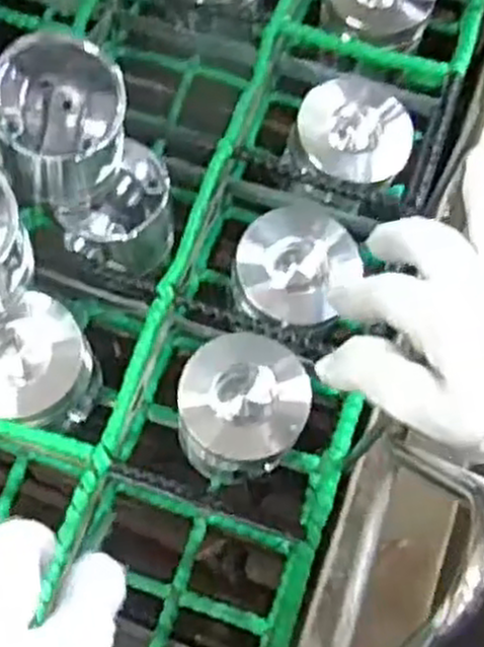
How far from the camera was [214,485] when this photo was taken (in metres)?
0.61

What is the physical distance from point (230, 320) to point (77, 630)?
310 mm

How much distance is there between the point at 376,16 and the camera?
71.2cm

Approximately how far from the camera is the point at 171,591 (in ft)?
1.96

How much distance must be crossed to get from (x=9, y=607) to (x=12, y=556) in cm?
2.0

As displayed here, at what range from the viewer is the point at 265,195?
2.214 ft

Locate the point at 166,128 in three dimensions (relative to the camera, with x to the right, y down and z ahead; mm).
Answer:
(-70, -180, 735)

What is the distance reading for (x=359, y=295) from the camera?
16.07 inches

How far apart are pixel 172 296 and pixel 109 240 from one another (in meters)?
0.08

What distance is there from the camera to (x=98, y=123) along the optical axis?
0.55m

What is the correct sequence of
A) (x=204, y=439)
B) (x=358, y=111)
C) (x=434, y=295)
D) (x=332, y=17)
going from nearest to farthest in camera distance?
(x=434, y=295), (x=204, y=439), (x=358, y=111), (x=332, y=17)

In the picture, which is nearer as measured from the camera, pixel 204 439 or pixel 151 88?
pixel 204 439

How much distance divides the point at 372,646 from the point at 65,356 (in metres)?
0.31

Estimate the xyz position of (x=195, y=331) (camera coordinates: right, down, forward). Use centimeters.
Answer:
(-3.7, 0.6, 62.3)

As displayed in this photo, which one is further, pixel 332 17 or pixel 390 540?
pixel 332 17

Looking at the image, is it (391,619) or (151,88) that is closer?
(391,619)

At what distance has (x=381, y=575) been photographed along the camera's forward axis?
22.80 inches

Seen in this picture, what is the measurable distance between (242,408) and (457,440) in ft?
0.77

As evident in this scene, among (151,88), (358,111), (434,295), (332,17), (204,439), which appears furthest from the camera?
(151,88)

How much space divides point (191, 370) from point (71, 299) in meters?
0.15

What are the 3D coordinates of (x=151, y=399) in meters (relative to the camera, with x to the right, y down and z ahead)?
(-0.075, 0.062, 0.641)

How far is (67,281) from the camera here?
0.63 metres

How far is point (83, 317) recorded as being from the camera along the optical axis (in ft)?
2.18
